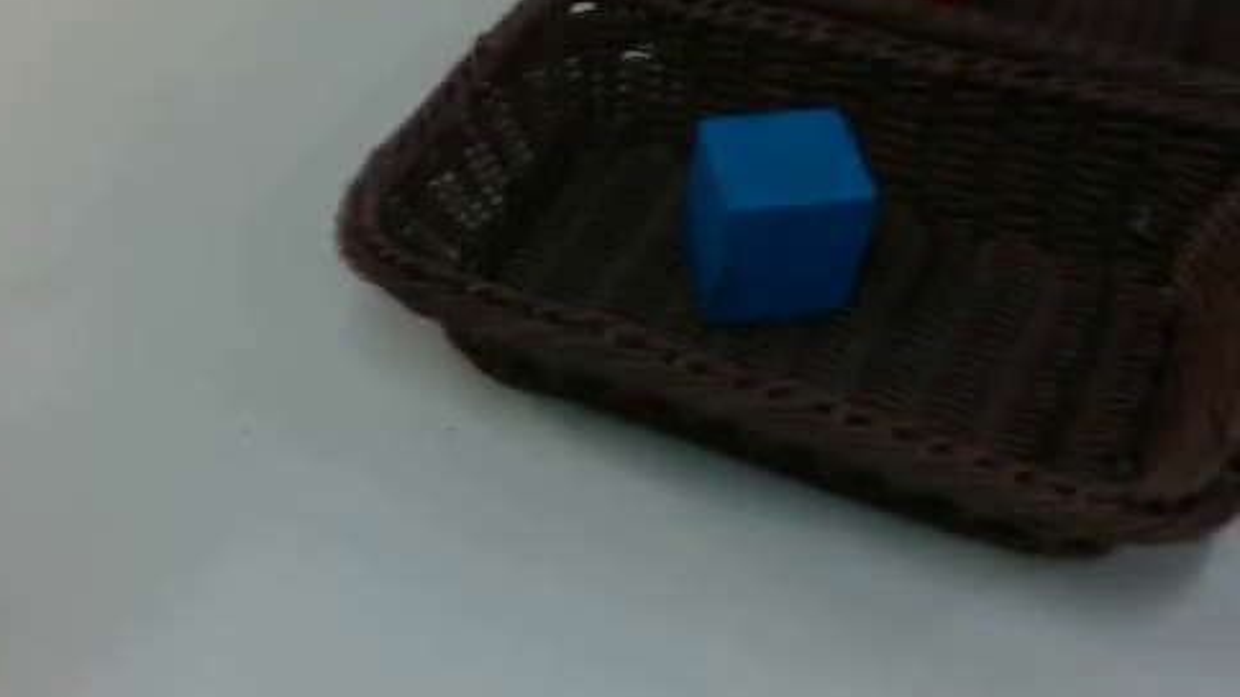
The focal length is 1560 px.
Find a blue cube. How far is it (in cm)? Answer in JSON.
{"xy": [782, 190], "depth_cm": 51.4}
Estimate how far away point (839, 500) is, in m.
0.512
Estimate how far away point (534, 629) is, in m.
0.486
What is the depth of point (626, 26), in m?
0.607
